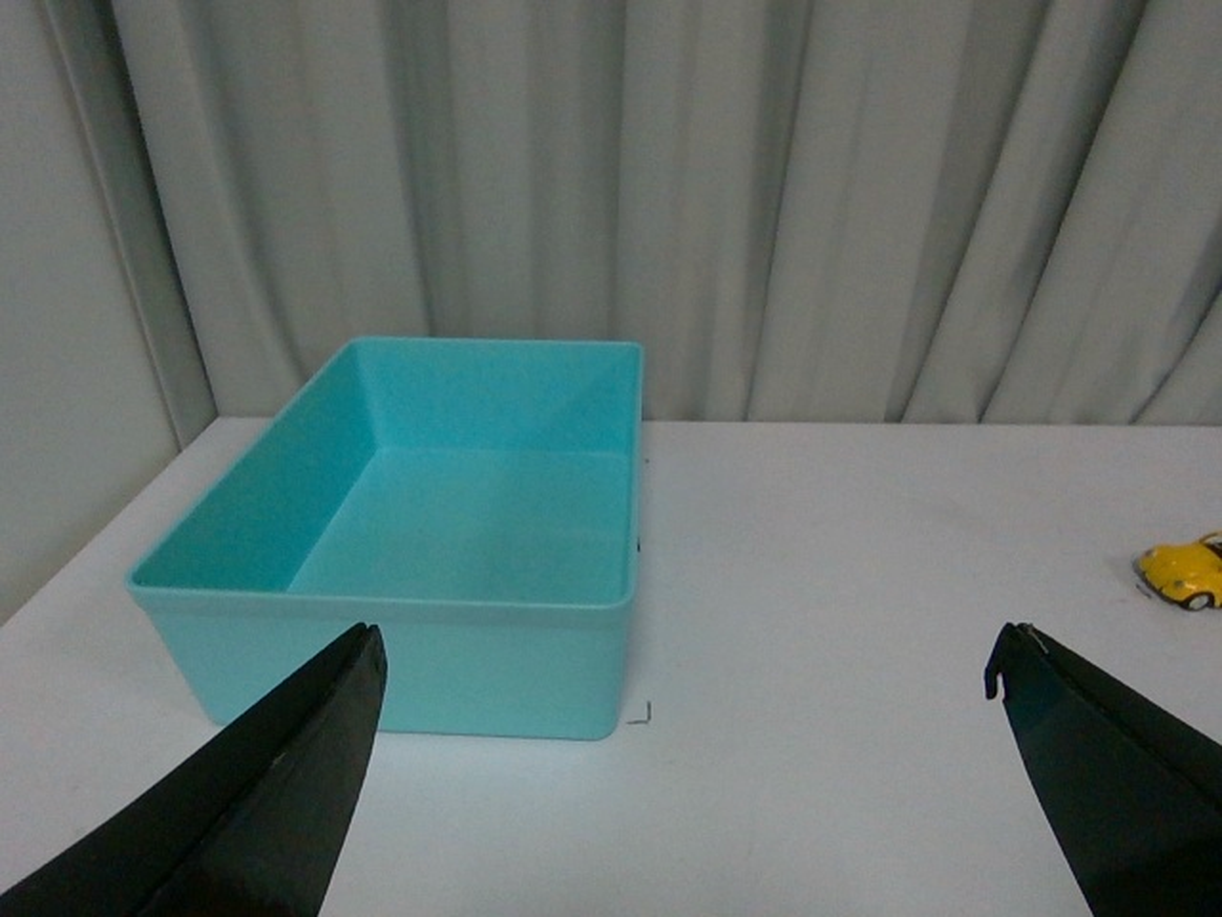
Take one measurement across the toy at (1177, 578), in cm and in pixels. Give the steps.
Actual span ~ 4.2 cm
Edges: (1177, 543), (1177, 604)
Span in pixels = 604 - 543 = 61 px
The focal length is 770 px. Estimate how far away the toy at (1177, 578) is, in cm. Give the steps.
Depth = focal length * actual span / span in pixels = 770 * 4.2 / 61 = 53.0 cm
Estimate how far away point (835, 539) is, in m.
0.56
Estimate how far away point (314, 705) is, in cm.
8.1
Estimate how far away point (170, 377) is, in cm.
62.2
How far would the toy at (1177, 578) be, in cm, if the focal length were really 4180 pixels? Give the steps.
Depth = focal length * actual span / span in pixels = 4180 * 4.2 / 61 = 287.8 cm
